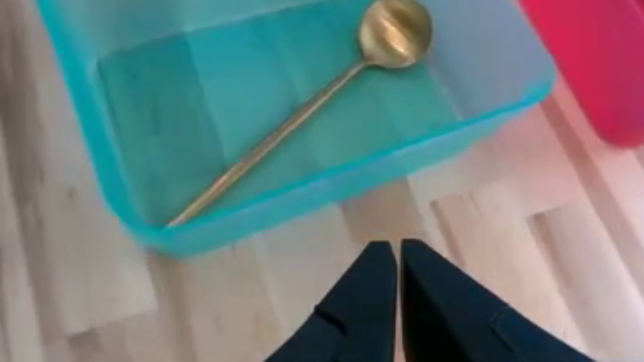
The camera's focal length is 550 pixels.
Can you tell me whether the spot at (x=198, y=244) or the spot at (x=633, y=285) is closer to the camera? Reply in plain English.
Of the spot at (x=198, y=244) and the spot at (x=633, y=285), the camera is closer to the spot at (x=198, y=244).
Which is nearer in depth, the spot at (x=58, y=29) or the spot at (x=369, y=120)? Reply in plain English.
Comparing the spot at (x=58, y=29) and the spot at (x=369, y=120), the smaller distance from the camera belongs to the spot at (x=58, y=29).
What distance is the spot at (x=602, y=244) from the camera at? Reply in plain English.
The spot at (x=602, y=244) appears at a camera distance of 281 millimeters.
